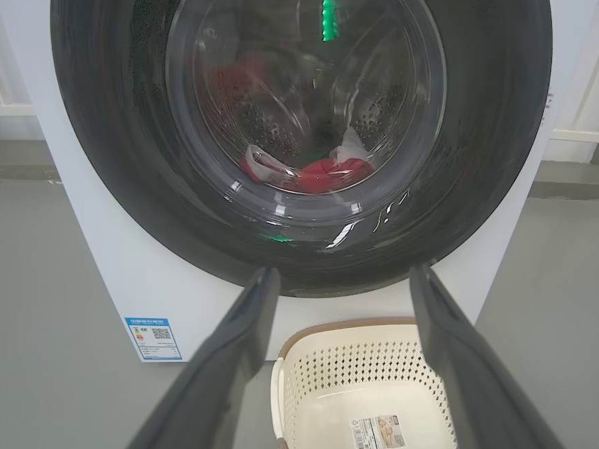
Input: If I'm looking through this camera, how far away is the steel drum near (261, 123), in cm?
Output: 48.7 cm
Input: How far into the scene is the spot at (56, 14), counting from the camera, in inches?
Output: 12.2 in
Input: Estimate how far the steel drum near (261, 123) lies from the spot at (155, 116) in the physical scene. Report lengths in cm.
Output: 14.6 cm
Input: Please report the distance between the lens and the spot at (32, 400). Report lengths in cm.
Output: 63.5 cm
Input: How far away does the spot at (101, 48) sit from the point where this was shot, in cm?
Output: 33.2 cm
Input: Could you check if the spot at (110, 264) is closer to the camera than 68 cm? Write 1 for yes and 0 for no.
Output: 1
